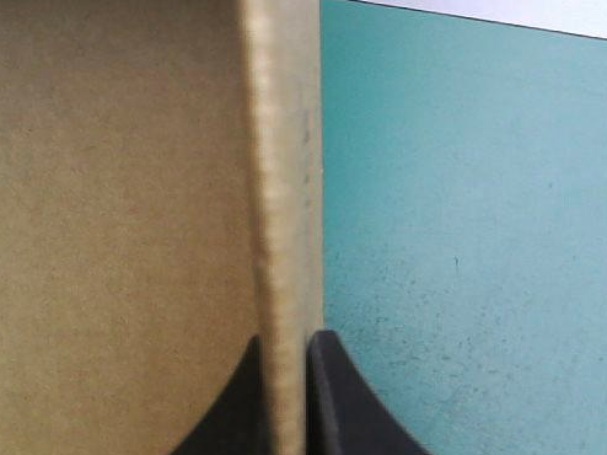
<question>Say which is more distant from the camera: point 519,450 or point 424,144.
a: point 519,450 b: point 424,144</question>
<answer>b: point 424,144</answer>
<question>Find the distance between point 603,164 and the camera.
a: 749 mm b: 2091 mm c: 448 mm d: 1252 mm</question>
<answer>c: 448 mm</answer>
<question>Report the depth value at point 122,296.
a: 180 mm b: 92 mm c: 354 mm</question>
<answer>a: 180 mm</answer>
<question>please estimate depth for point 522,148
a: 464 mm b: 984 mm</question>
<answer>a: 464 mm</answer>
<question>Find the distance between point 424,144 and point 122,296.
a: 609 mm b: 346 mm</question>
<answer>b: 346 mm</answer>
